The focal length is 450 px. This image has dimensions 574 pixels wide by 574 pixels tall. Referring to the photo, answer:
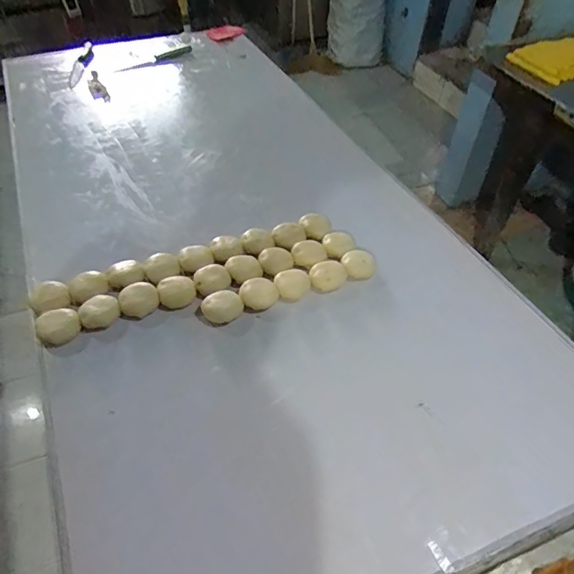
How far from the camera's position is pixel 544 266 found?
6.570 ft

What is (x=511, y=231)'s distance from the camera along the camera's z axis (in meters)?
2.068

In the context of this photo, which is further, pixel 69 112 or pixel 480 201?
pixel 480 201

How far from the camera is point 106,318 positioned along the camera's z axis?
73.1 centimetres

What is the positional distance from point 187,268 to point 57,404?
0.304 m

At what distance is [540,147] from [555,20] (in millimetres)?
479

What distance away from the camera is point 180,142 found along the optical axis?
1.147 meters

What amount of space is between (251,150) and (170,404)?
27.23 inches

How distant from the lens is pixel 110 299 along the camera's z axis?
744 mm

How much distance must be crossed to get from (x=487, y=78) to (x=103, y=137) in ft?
4.911

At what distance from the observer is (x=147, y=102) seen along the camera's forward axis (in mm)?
1311

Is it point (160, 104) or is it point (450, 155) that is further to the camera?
point (450, 155)

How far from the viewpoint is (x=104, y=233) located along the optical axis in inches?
35.80

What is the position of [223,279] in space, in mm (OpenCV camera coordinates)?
(-111, -14, 793)

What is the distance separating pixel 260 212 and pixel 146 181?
0.287m

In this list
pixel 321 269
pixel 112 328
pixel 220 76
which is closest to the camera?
pixel 112 328

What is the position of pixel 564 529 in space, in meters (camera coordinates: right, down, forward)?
(0.342, 0.300, 0.560)

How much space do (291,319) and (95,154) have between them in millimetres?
713

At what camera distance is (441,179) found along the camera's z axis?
2300 mm

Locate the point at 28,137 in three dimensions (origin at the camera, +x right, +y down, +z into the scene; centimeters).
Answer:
(-66.2, -38.4, 116.1)

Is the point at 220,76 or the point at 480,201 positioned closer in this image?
the point at 220,76

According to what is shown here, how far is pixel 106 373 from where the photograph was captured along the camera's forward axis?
0.704 m

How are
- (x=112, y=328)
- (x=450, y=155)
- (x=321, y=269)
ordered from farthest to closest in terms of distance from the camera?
1. (x=450, y=155)
2. (x=321, y=269)
3. (x=112, y=328)
